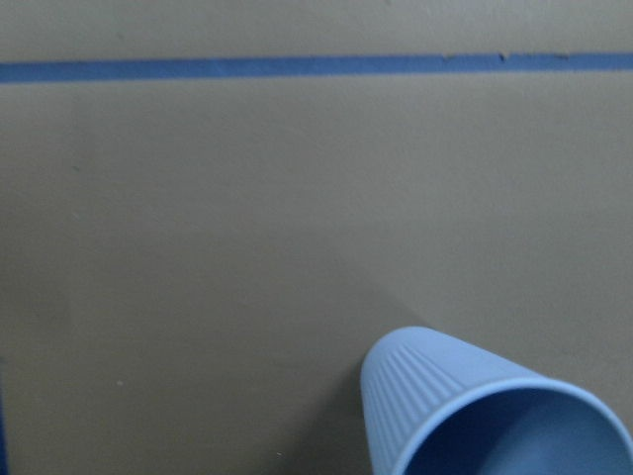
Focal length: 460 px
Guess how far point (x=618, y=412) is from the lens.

26.0 centimeters

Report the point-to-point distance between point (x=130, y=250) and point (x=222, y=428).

10.3 centimeters

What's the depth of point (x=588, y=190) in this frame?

25.1 centimeters

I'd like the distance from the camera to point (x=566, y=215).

25.1 centimeters

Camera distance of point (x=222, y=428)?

23.9 centimeters

